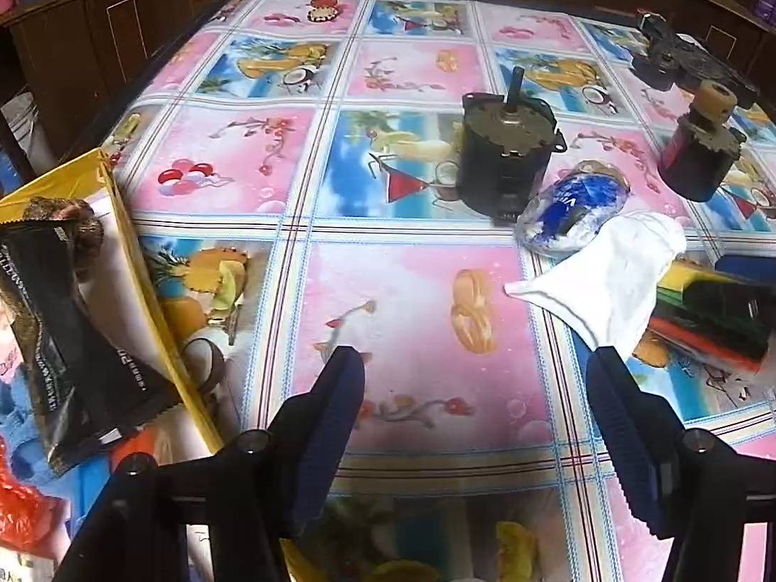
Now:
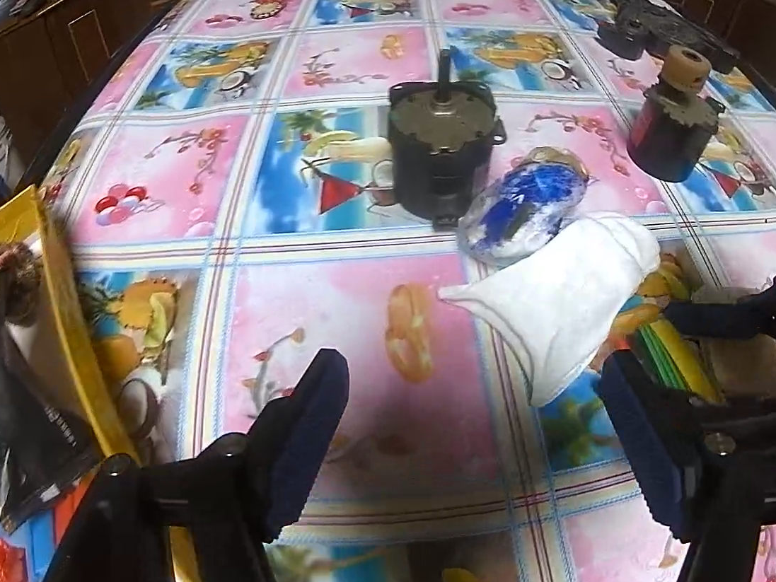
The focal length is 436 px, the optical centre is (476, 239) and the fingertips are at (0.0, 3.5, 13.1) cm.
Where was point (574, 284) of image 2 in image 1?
[622, 276]
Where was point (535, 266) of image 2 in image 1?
[587, 258]
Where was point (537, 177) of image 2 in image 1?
[586, 185]
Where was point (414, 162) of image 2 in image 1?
[483, 162]
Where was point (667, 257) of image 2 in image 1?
[691, 265]
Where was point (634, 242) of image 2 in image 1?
[676, 241]
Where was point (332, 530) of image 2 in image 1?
[396, 483]
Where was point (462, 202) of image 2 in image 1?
[520, 202]
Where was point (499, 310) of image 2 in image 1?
[554, 294]
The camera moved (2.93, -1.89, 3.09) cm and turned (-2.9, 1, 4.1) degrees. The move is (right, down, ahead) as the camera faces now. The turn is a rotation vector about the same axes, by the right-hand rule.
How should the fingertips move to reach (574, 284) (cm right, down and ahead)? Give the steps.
In image 1: (622, 276)
Lens distortion: small
Corrected for the turn = (622, 276) rotated by (2.9, -1, -4.1) degrees = (615, 244)
Disparity in x = 615 - 574 = 41 px
Pixels from centre = 615 - 476 = 139 px
Depth = (focal length * move right - pixels from centre * move ahead) / disparity = (436 * 2.93 - 139 * 3.09) / 41 = (1277.48 - 429.51) / 41 = 847.97 / 41 = 20.7 cm
Right of the camera ~ 4.8 cm
Down from the camera ~ 2.2 cm
From the fingertips = (right, down, depth) - fingertips = (4.8, 2.2, 20.7) - (0.0, 3.5, 13.1) = (4.8, -1.3, 7.6) cm
If I closed now, would that point be between the fingertips? no
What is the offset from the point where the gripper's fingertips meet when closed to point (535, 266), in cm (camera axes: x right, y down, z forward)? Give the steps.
In image 1: (587, 258)
Lens distortion: small
Corrected for the turn = (587, 258) rotated by (2.9, -1, -4.1) degrees = (579, 228)
Disparity in x = 579 - 535 = 44 px
Pixels from centre = 579 - 476 = 103 px
Depth = (focal length * move right - pixels from centre * move ahead) / disparity = (436 * 2.93 - 103 * 3.09) / 44 = (1277.48 - 318.27) / 44 = 959.21 / 44 = 21.8 cm
Right of the camera = (x - centre x) * depth / focal length = (535 - 476) * 21.8 / 436 = 3.0 cm
Down from the camera = (y - centre y) * depth / focal length = (266 - 239) * 21.8 / 436 = 1.4 cm
From the fingertips = (right, down, depth) - fingertips = (3.0, 1.4, 21.8) - (0.0, 3.5, 13.1) = (3.0, -2.1, 8.7) cm
If I closed now, would that point be between the fingertips? no
